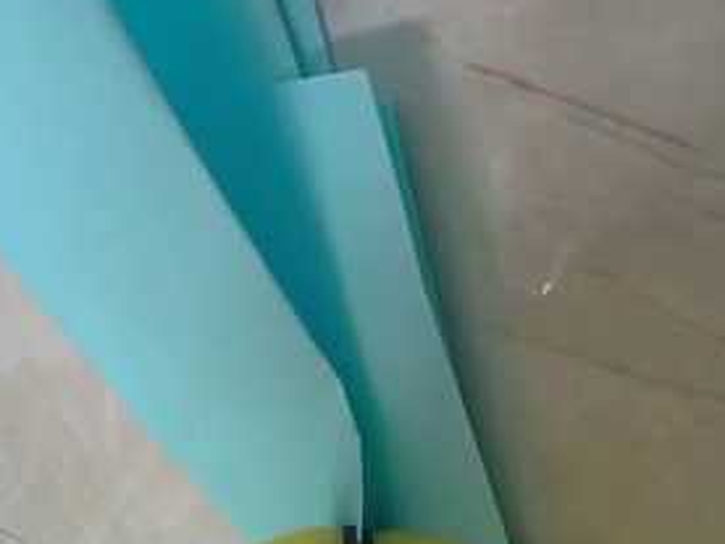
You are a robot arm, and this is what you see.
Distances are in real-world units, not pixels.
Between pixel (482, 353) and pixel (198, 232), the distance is 2.8 centimeters.
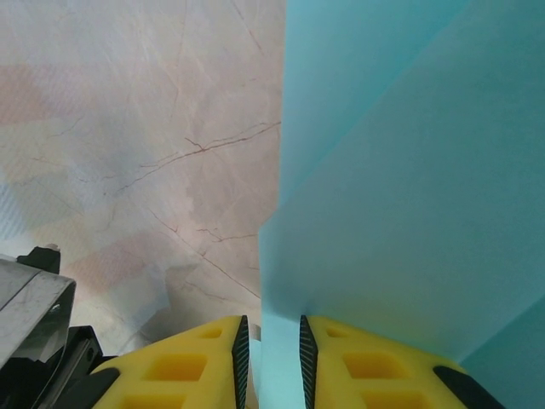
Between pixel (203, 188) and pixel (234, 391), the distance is 5.6 centimeters.
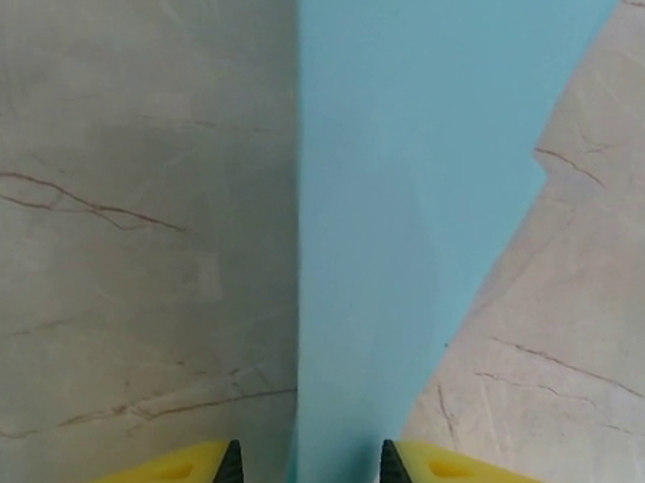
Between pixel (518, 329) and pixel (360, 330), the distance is 3.4 centimeters.
